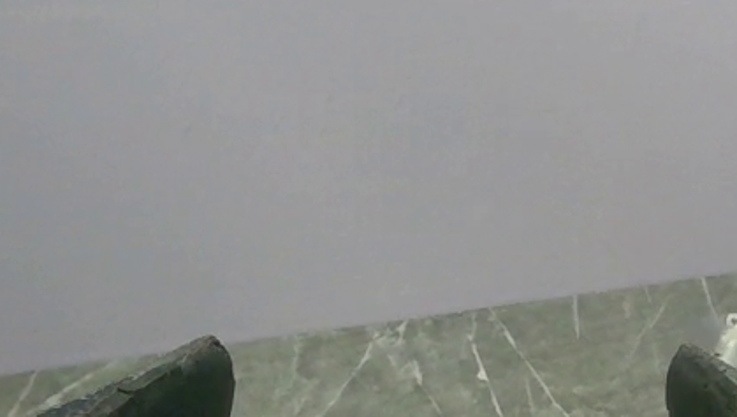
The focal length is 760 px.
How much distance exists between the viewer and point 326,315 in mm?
736

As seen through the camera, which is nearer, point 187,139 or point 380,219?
point 187,139

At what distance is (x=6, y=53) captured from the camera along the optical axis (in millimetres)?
585

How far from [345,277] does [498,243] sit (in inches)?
5.88

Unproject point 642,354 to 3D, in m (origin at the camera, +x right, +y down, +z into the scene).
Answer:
(0.262, 0.139, 0.687)

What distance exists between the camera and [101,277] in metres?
0.681

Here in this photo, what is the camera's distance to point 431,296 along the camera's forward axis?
74.2 centimetres

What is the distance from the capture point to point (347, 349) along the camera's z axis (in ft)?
2.342

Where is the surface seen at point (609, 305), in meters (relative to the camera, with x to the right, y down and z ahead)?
(0.248, 0.099, 0.750)

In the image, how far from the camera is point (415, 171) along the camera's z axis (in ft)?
2.210

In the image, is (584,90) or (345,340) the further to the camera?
(345,340)

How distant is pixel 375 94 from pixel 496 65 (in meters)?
0.104

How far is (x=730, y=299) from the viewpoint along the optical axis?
748mm

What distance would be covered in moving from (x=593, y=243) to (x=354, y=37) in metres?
0.317

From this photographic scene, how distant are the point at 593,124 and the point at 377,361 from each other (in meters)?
0.294

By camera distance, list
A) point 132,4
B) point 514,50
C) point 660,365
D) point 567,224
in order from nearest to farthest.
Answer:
point 132,4, point 514,50, point 660,365, point 567,224

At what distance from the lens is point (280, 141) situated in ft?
2.112

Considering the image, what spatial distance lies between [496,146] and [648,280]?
0.249m

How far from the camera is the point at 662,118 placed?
2.242 feet

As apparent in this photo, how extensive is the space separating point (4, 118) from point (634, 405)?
0.553m

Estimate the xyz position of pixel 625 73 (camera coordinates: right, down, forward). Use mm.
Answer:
(227, -120, 655)

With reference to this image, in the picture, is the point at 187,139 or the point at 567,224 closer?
the point at 187,139

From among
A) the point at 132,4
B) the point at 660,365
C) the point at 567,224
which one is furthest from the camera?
the point at 567,224
